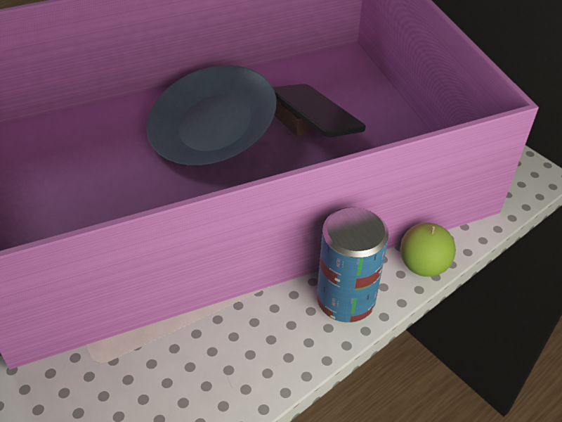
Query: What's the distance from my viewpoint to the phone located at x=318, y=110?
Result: 94.2 cm
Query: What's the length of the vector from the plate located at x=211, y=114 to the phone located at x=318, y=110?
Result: 15.1 cm
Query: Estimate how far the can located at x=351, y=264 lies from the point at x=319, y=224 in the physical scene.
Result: 8.0 cm
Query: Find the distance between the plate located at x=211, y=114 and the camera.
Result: 97.7 cm
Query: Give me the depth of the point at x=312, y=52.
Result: 110.9 cm
